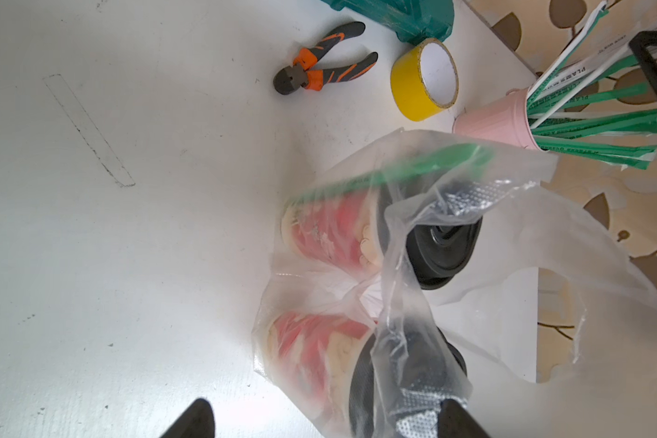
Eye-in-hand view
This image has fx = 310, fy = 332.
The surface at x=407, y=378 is 21.8 centimetres above the table.
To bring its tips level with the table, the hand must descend 22.3 centimetres.
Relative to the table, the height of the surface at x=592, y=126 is 15.8 centimetres.
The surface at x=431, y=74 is 3.2 centimetres above the table.
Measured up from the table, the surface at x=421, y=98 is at 4.0 centimetres.
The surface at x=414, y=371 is 21.9 centimetres above the table.
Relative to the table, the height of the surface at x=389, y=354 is 21.4 centimetres.
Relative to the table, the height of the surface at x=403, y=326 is 21.4 centimetres.
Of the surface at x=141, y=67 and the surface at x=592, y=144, the surface at x=592, y=144 is higher.
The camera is 30.4 centimetres above the table.
